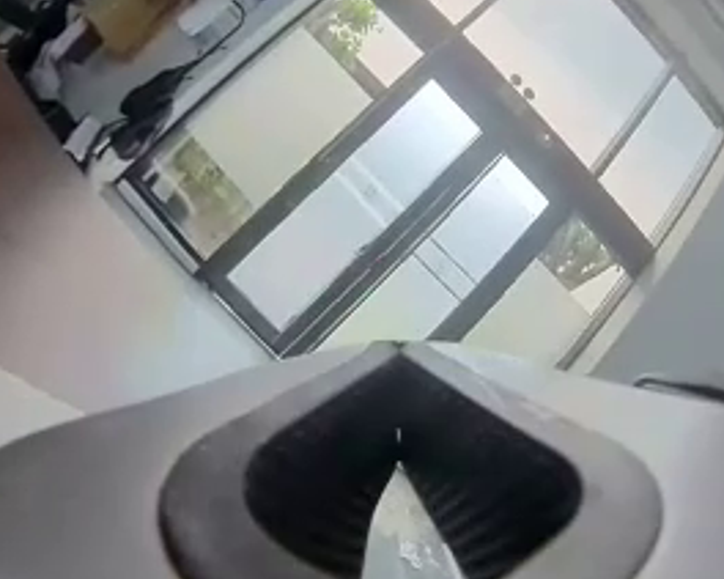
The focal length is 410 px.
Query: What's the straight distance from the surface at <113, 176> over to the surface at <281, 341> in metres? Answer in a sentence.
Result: It's about 1.71 meters.
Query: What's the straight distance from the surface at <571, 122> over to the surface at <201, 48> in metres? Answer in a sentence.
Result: It's about 3.00 meters.
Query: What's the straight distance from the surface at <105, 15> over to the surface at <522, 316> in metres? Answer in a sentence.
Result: It's about 3.71 meters.
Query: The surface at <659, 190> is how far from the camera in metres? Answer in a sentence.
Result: Its depth is about 3.18 meters.
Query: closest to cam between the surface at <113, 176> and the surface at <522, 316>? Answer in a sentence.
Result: The surface at <113, 176> is closest.
